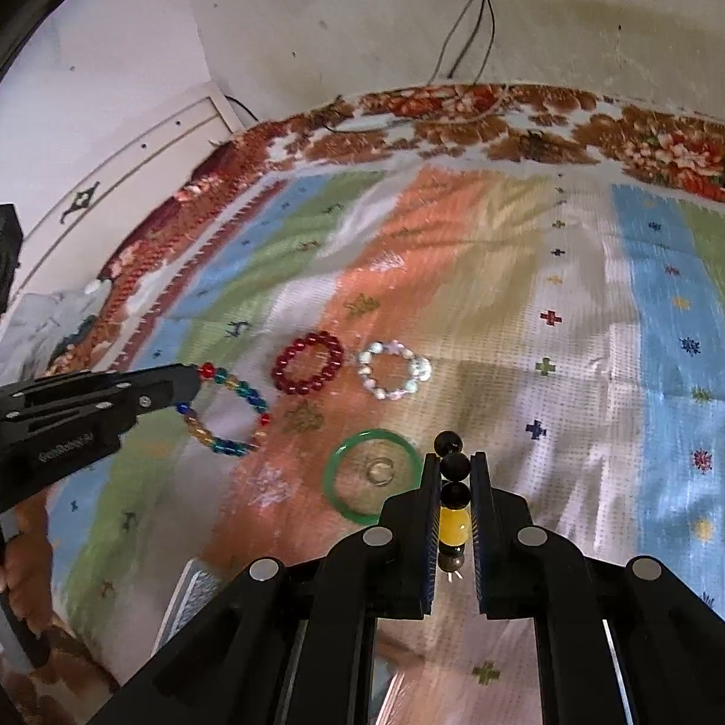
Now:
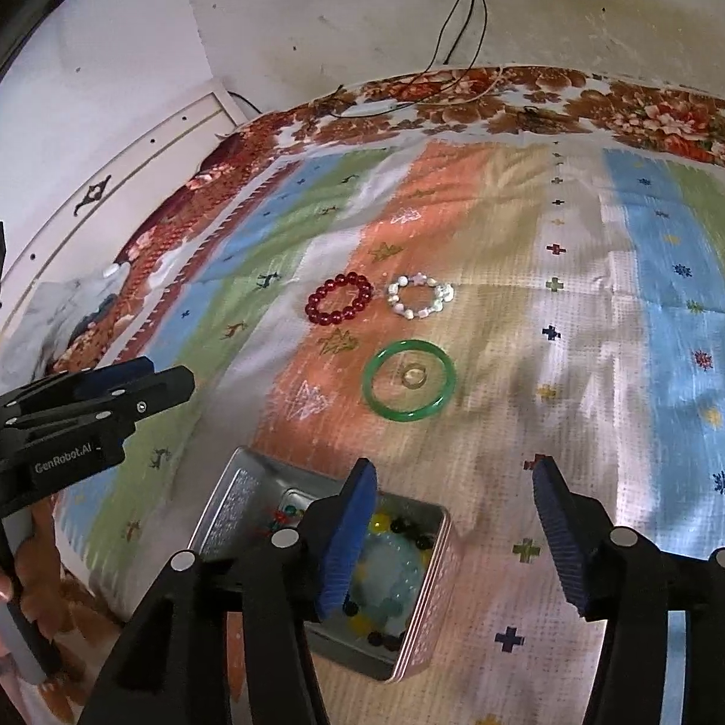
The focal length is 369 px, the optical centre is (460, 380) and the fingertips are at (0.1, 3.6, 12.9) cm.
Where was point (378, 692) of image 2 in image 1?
out of view
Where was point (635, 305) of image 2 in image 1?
[634, 395]
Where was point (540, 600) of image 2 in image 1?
[495, 720]
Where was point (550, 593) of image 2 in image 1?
[506, 715]
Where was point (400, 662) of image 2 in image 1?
out of view
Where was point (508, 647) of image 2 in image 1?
out of view
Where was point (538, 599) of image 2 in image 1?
[494, 719]
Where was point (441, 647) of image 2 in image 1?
out of view
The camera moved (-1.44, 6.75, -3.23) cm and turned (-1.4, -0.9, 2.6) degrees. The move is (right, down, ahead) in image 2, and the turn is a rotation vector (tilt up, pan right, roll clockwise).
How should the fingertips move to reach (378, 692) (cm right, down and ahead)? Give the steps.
In image 1: out of view, so can't triangulate
Depth by eye ≈ 15.6 cm
Right of the camera ≈ -4.9 cm
Down from the camera ≈ 18.5 cm
From the fingertips = (right, down, depth) - fingertips = (-4.9, 18.5, 15.6) - (0.1, 3.6, 12.9) = (-5.0, 14.9, 2.7) cm
Between the fingers? no
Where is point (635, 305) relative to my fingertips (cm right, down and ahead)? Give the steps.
In image 1: (634, 395)
Lens distortion: too large to triangulate
Depth by eye ≈ 30.9 cm
Right of the camera ≈ 16.2 cm
Down from the camera ≈ -7.0 cm
From the fingertips = (right, down, depth) - fingertips = (16.2, -7.0, 30.9) - (0.1, 3.6, 12.9) = (16.1, -10.6, 18.0) cm
Between the fingers? no
